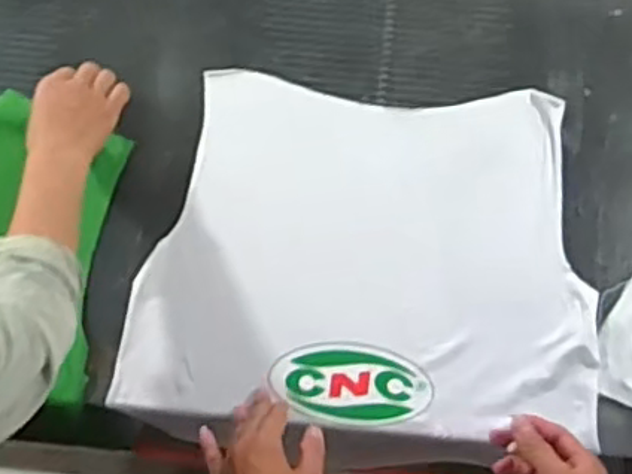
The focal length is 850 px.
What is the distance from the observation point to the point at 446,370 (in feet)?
2.617

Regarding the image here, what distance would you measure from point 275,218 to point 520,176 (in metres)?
0.254

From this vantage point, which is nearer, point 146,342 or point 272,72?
point 146,342

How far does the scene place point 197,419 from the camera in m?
0.793

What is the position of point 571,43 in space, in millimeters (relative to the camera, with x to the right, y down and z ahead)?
(277, -206, 909)

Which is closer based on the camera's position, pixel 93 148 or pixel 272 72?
pixel 93 148

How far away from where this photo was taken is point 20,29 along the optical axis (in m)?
0.949

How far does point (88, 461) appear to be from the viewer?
2.525ft

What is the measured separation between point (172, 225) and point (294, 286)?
0.450ft

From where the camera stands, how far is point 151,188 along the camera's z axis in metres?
0.874

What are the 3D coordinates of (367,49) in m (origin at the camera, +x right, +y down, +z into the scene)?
(0.057, -0.200, 0.924)

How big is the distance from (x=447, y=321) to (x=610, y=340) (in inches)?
6.27

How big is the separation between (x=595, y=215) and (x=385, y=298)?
23.2cm

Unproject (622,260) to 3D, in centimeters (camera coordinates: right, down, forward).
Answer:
(30.8, 2.4, 83.1)

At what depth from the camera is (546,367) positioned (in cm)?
79.5

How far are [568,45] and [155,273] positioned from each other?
0.497 m

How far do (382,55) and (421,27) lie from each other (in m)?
0.055

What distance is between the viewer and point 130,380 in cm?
80.5

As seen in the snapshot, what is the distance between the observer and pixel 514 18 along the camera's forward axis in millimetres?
922

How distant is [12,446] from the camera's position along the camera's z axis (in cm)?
76.5
